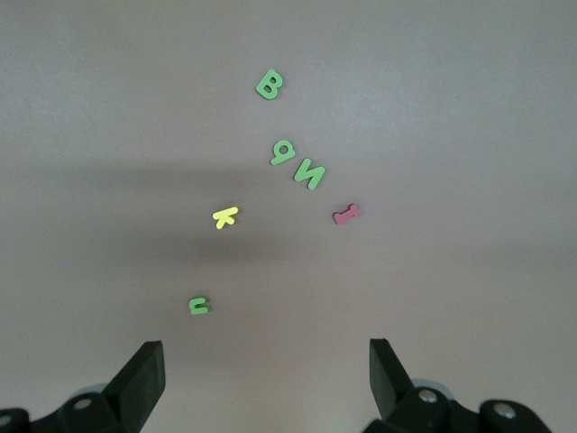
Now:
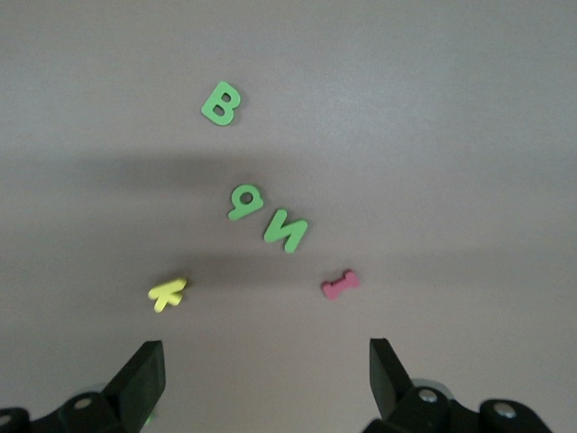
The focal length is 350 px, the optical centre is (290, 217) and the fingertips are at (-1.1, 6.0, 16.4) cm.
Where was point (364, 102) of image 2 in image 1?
[366, 85]
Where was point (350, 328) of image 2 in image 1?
[352, 248]
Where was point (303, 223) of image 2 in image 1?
[321, 168]
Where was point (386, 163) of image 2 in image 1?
[380, 128]
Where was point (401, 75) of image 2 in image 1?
[392, 67]
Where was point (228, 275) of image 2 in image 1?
[267, 207]
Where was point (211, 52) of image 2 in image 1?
[264, 49]
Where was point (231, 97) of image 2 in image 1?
[276, 80]
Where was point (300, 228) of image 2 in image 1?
[319, 172]
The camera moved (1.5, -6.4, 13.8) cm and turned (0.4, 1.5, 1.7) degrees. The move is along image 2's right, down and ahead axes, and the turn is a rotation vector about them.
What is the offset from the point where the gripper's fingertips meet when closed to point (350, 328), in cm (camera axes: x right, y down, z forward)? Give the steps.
In image 1: (352, 248)
Lens distortion: small
Corrected for the turn = (352, 248) rotated by (-0.4, -1.5, -1.7) degrees = (344, 249)
Parallax in y = 249 - 328 = -79 px
Pixels from centre = 249 - 217 = 32 px
Depth = (focal length * move down - pixels from centre * move ahead) / parallax = (350 * (-6.4) - 32 * 13.8) / (-79) = (-2240 - 441.6) / (-79) = -2681.6 / (-79) = 33.9 cm
Right of the camera = (x - centre x) * depth / focal length = (350 - 290) * 33.9 / 350 = 5.8 cm
Down from the camera = (y - centre y) * depth / focal length = (328 - 217) * 33.9 / 350 = 10.8 cm
From the fingertips = (right, down, depth) - fingertips = (5.8, 10.8, 33.9) - (-1.1, 6.0, 16.4) = (6.9, 4.8, 17.5) cm
If I closed now, would that point be between the fingertips? no
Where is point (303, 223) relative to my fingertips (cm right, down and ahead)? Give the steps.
In image 1: (321, 168)
Lens distortion: small
Corrected for the turn = (321, 168) rotated by (-0.4, -1.5, -1.7) degrees = (310, 170)
Parallax in y = 170 - 223 = -53 px
Pixels from centre = 170 - 217 = -47 px
Depth = (focal length * move down - pixels from centre * move ahead) / parallax = (350 * (-6.4) - (-47) * 13.8) / (-53) = (-2240 - (-648.6)) / (-53) = -1591.4 / (-53) = 30.0 cm
Right of the camera = (x - centre x) * depth / focal length = (303 - 290) * 30.0 / 350 = 1.1 cm
Down from the camera = (y - centre y) * depth / focal length = (223 - 217) * 30.0 / 350 = 0.5 cm
From the fingertips = (right, down, depth) - fingertips = (1.1, 0.5, 30.0) - (-1.1, 6.0, 16.4) = (2.2, -5.5, 13.6) cm
If I closed now, would that point be between the fingertips? no
